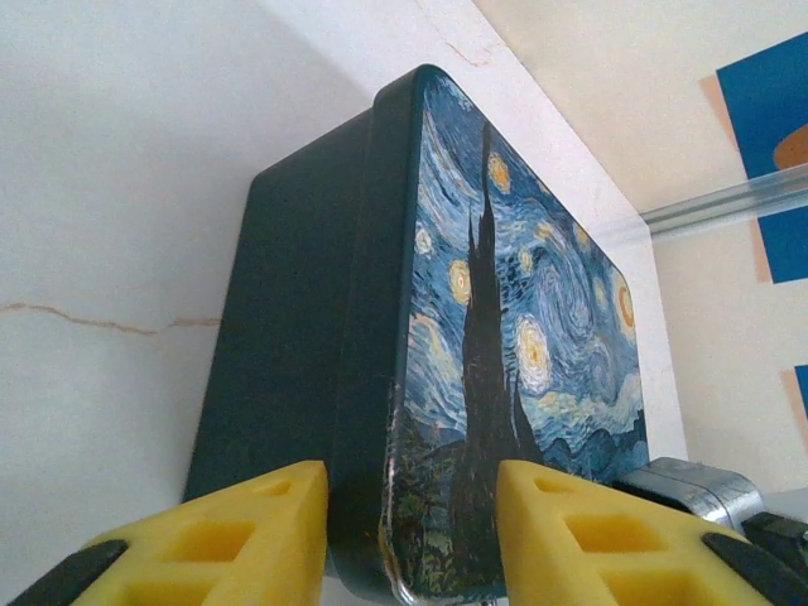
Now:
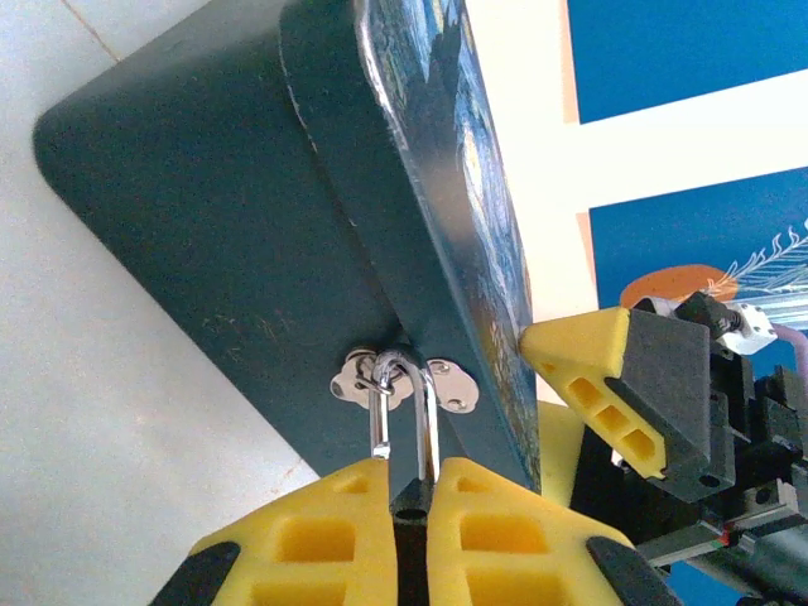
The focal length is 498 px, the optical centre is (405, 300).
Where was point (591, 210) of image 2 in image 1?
[719, 71]
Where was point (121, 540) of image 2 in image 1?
out of view
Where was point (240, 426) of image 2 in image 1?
hidden
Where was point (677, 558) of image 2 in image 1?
out of view
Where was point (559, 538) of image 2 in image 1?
on the gripper
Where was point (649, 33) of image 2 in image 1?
out of view
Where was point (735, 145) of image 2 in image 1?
out of view
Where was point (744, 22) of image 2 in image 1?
out of view
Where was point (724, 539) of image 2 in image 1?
out of view
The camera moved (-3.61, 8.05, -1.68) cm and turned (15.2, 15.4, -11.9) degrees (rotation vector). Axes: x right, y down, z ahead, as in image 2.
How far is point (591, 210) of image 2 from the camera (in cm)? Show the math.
Same point in image 1: (719, 71)
Lens distortion: small
Without the rotation = (719, 71) rotated by (-15.2, -15.4, 11.9) degrees = (563, 277)
Shift in y = 277 - 210 = 67 px
Pixels from centre = 277 - 300 = -23 px
Depth = (focal length · move down - pixels from centre · move ahead) / shift = (498 · 8.05 - (-23) · (-1.68)) / 67 = (4008.9 - 38.64) / 67 = 3970.26 / 67 = 59.3 cm
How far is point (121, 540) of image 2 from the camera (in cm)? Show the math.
Same point in image 1: out of view, so can't triangulate
Depth ≈ 10.3 cm
